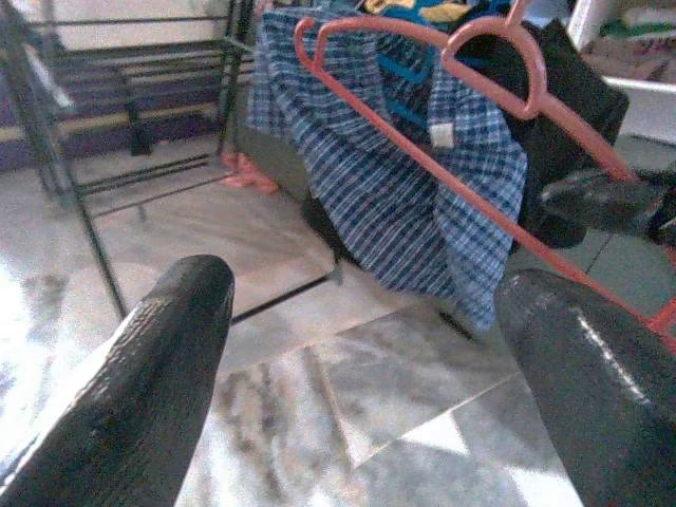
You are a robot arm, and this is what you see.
Operator: is pixel (474, 399) further away than 200 cm from cam
Robot: nope
Operator: is pixel (612, 56) further away than 200 cm from cam
Robot: nope
Operator: is pixel (584, 346) further away than 3 cm from cam
Robot: yep
Operator: is pixel (514, 286) further away than 6 cm from cam
Robot: yep
Operator: is pixel (573, 210) further away than 30 cm from cam
Robot: nope
Operator: is pixel (287, 335) further away than 230 cm from cam
Robot: nope
Operator: Camera-to-pixel (549, 356) range? (in cm)
Robot: About 8.1 cm from the camera.
Operator: Using depth, how far is pixel (474, 399) from pixel (612, 56)? (in cm)
Robot: 73.4 cm or so.
